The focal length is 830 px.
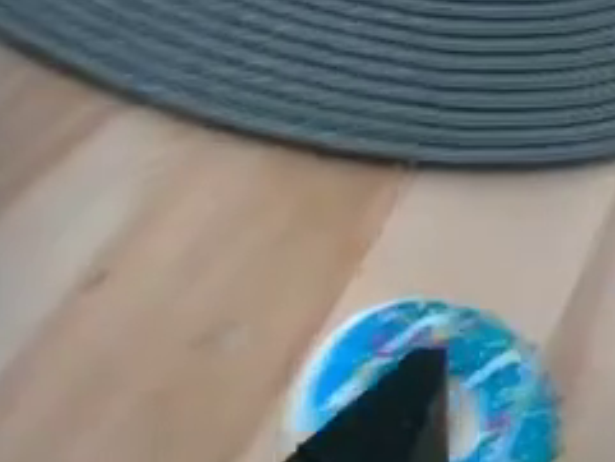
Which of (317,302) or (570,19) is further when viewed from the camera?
(570,19)

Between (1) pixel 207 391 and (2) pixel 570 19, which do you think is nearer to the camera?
(1) pixel 207 391

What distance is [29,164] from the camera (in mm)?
171

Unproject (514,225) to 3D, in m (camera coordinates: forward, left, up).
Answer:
(0.183, -0.047, 0.001)

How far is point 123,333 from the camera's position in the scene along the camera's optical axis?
0.161 meters

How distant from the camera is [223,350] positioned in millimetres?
162

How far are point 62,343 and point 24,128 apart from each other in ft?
0.144

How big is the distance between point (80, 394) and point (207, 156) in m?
0.053

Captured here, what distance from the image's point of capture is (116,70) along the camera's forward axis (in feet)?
0.595

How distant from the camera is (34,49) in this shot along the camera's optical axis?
18.1 cm

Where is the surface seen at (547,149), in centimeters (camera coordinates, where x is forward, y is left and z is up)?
(19.2, -5.7, 2.0)

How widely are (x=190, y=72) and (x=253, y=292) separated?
50 mm

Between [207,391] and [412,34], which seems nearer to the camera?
[207,391]

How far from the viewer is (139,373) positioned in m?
0.158

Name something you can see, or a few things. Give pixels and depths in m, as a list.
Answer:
- blue donut (519,417): 0.144 m

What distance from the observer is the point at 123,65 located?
7.17 inches

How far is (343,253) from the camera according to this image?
0.569 ft
